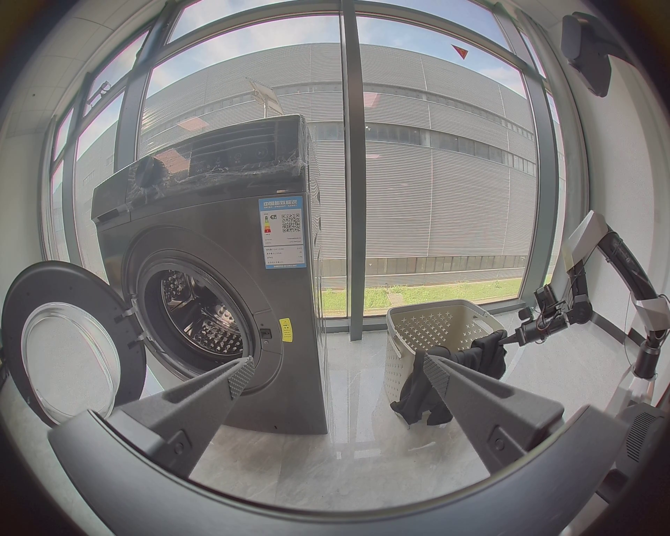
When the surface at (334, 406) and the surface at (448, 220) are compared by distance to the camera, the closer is the surface at (334, 406).
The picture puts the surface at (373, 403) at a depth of 22.8in.
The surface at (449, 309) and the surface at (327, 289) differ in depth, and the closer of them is the surface at (449, 309).
